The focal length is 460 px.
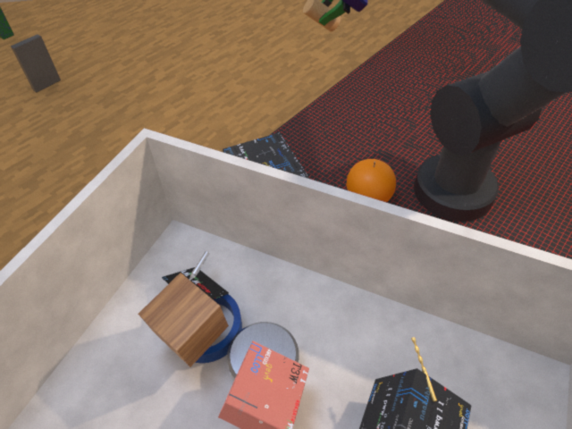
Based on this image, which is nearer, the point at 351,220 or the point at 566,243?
the point at 351,220

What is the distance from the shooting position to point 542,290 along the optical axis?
488 mm

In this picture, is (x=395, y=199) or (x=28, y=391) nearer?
(x=28, y=391)

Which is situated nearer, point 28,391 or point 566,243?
point 28,391

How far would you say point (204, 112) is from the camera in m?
2.24

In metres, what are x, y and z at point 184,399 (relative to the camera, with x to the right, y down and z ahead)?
(-0.119, 0.217, 0.541)

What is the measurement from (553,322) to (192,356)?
0.41 meters

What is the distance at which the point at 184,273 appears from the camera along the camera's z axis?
64.0cm

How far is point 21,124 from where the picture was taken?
2.20 m

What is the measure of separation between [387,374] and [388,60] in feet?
2.31

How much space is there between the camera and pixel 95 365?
22.41 inches

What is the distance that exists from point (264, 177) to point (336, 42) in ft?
7.61

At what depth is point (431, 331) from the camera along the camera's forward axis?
591 millimetres

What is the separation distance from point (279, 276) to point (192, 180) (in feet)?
0.59

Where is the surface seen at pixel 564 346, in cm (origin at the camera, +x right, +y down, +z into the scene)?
(32.6, 15.4, 53.8)

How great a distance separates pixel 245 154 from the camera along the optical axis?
28.87 inches

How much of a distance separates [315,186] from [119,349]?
0.32 metres

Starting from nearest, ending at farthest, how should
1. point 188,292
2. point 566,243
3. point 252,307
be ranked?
point 188,292
point 252,307
point 566,243

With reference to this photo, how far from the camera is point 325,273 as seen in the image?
2.108 ft

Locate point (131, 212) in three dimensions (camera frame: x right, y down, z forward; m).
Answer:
(-0.206, -0.003, 0.613)

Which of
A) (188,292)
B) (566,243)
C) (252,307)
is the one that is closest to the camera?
(188,292)

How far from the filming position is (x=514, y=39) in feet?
3.46

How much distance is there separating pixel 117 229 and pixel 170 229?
11.8cm
